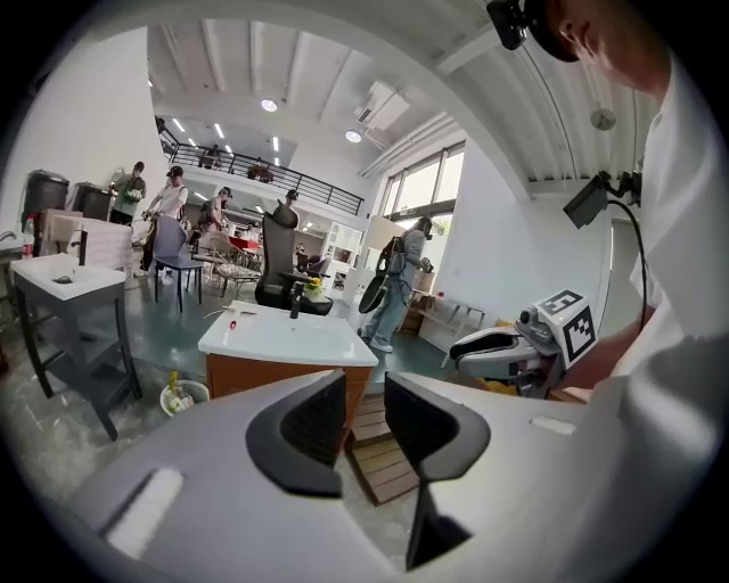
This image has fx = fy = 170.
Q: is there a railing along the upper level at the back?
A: yes, a dark railing runs along the upper level.
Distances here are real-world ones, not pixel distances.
Q: What's the as-the-crow-flies distance from the point at (302, 211) to the point at (238, 202)?
A: approx. 9.0 feet
Q: what's the real distance the counter near (286, 337) to the point at (299, 137)
A: approx. 25.1 feet
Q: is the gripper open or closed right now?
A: it's open, with a gap between the two black jaws.
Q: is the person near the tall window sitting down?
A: no, they're standing up.
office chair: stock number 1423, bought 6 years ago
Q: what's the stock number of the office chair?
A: it's 1423
